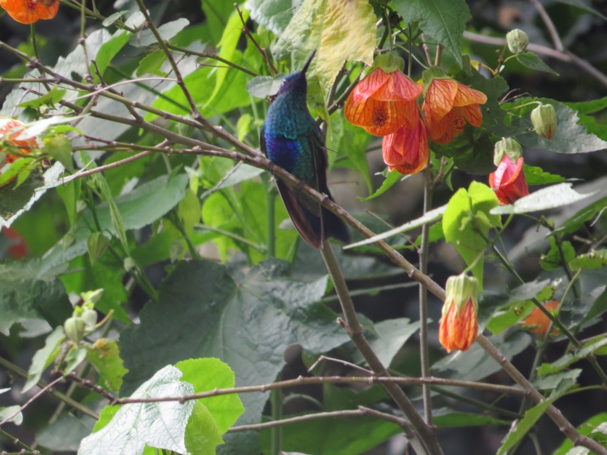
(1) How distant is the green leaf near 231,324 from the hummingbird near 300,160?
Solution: approximately 15 centimeters
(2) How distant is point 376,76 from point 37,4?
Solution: approximately 18 centimeters
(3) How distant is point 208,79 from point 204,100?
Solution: approximately 2 centimeters
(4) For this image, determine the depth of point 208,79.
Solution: approximately 71 centimeters
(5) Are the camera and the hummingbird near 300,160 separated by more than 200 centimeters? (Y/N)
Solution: N
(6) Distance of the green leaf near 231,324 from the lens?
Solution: approximately 66 centimeters
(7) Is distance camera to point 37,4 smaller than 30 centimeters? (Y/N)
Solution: N
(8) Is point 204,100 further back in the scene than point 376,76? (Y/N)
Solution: Y
